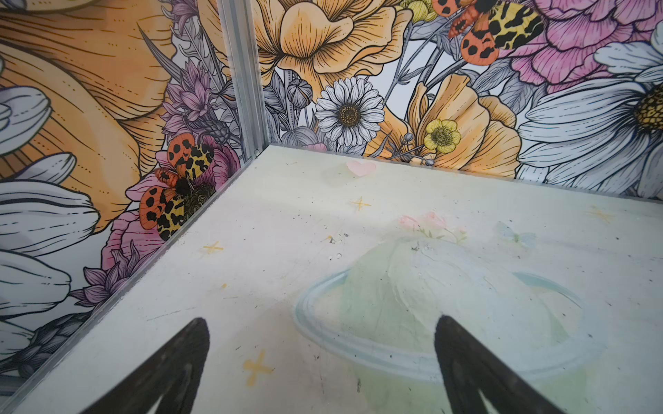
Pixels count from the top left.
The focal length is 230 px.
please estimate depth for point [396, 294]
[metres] 0.230 metres from the camera.
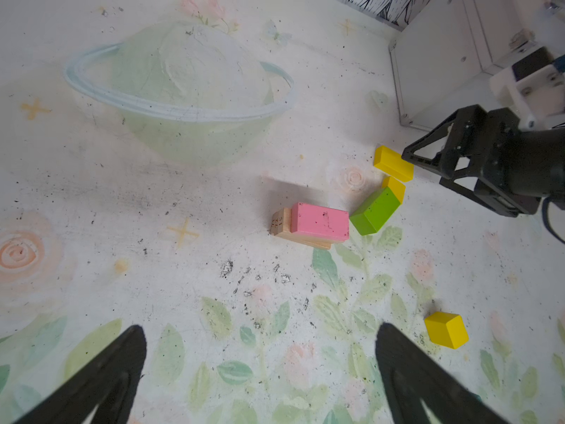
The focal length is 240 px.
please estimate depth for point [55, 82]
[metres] 0.227 metres from the camera.
